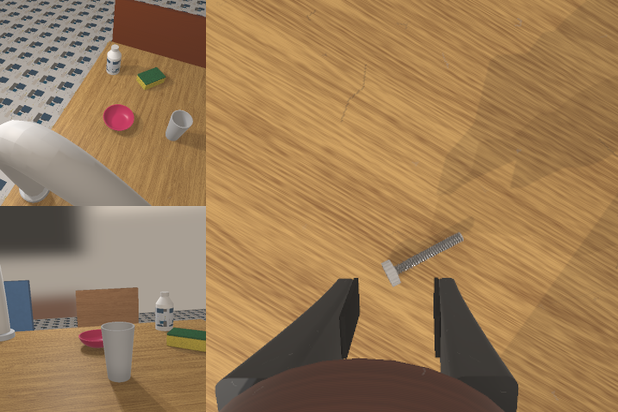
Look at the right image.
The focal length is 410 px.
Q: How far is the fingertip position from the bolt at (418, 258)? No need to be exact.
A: Estimated at 2 in.
